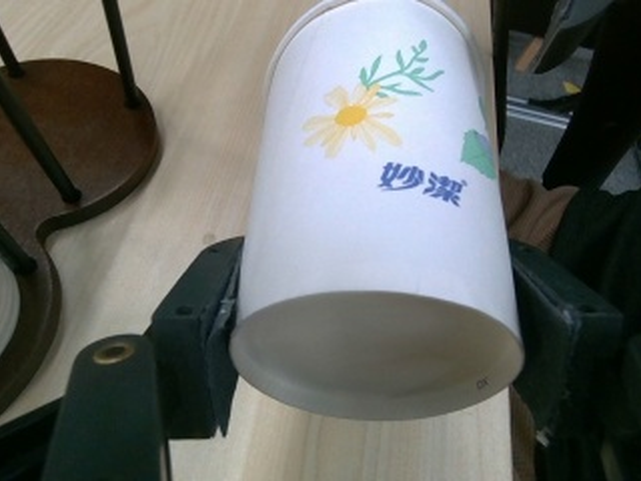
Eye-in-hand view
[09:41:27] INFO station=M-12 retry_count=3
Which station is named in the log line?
Station M-12
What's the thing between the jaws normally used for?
It's a paper cup, normally used for holding drinks.
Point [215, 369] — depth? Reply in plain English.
It's about 7.2 centimetres away.
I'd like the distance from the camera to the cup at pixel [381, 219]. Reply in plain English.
Approximately 6.4 centimetres.
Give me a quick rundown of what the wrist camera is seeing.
A white paper cup with a printed yellow flower, green leaves and blue Chinese characters is between two black gripper jaws, with its base facing the camera. Behind it is a light wood-grain tabletop, with a dark brown wooden piece with black rods on the left. Some dark items and a grey floor show at the right edge.
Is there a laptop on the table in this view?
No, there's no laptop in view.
